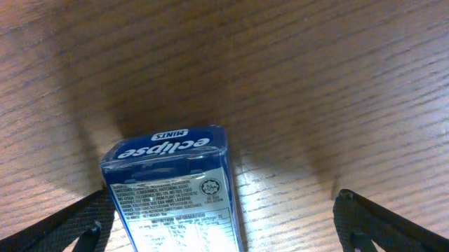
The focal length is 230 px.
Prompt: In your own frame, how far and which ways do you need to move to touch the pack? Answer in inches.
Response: Left by 0.6 inches, up by 1.1 inches and back by 0.6 inches

